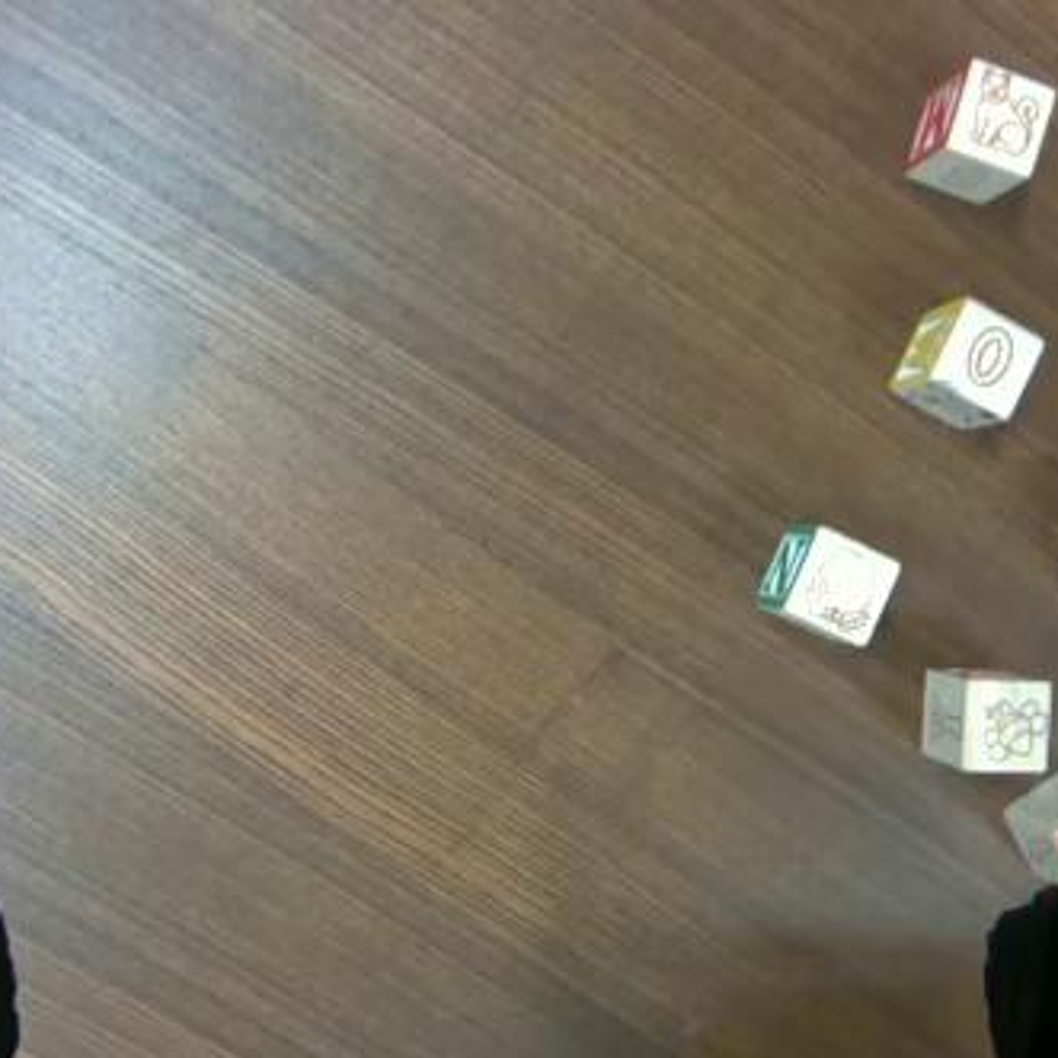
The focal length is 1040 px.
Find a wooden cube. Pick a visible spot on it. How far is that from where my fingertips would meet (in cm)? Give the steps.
Where the fingertips would meet: at (510, 944), depth ≈ 9.5 cm
Wooden cube: at (982, 129), depth ≈ 32.9 cm
Ahead = object depth − fingertip depth = 32.9 − 9.5 = 23.4 cm
Right of the fingertips ≈ 14.8 cm
Down from the fingertips ≈ -17.6 cm
Total distance = √(ahead² + right² + down²) = √(23.4² + 14.8² + (-17.6)²) = 32.8 cm
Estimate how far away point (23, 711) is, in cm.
33.0
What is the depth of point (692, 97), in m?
0.35
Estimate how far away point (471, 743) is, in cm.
34.7
